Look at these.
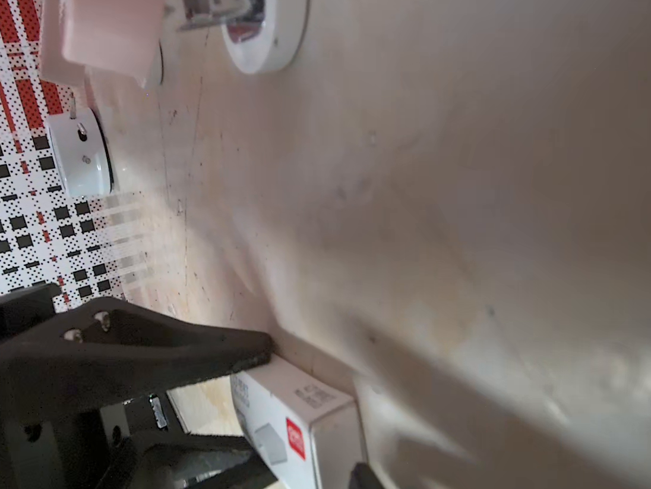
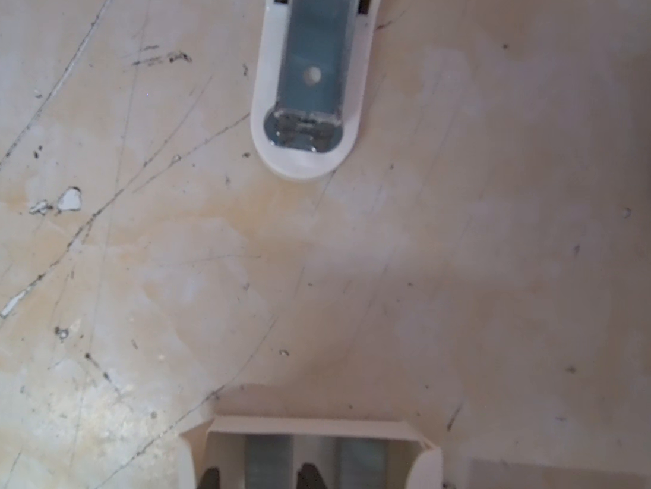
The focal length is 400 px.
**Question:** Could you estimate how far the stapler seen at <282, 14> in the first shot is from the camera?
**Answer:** 81 mm.

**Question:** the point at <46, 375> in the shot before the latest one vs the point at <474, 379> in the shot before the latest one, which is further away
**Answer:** The point at <46, 375> in the shot before the latest one.

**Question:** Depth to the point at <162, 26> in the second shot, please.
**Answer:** 106 mm.

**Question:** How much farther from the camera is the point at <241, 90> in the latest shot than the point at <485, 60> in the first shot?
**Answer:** 52 mm.

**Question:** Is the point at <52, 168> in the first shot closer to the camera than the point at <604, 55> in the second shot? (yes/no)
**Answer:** No.

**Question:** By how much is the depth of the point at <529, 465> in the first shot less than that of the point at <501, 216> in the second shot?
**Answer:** 50 mm.

